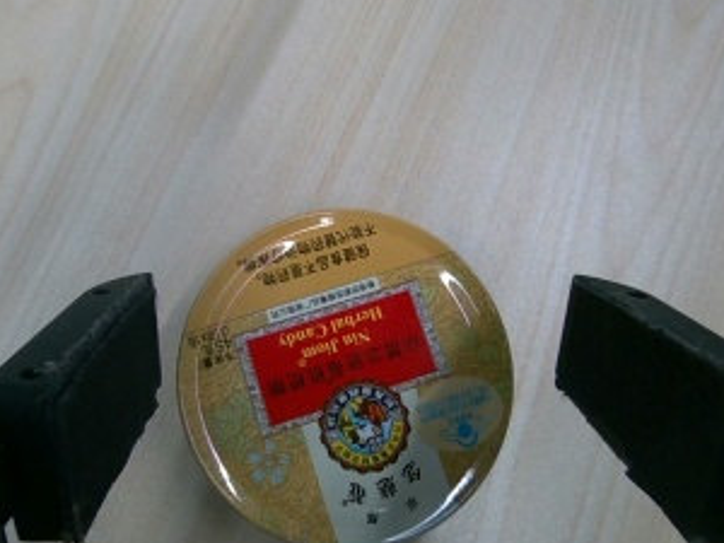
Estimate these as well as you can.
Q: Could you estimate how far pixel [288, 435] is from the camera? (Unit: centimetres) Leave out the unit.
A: 10.5
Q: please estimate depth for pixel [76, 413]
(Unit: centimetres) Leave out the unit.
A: 6.4
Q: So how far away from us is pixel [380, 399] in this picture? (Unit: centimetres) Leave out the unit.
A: 10.9
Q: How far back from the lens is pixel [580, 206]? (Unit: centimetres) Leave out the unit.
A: 15.1
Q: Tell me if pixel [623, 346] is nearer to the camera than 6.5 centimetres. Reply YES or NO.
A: NO
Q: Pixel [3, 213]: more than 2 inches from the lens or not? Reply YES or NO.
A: YES
